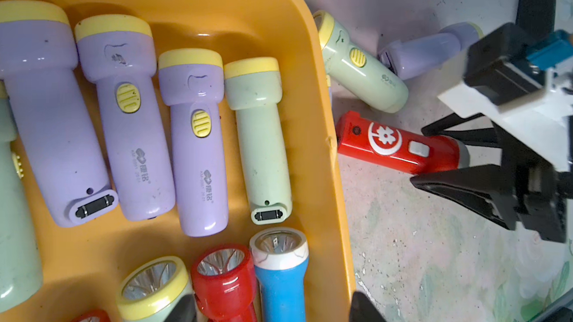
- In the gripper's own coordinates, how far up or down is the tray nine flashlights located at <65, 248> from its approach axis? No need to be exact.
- You'd move 7 cm down.
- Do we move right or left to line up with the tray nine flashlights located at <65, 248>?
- Looks like left.
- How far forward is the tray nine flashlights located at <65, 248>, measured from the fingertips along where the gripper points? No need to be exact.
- Roughly 8 cm.
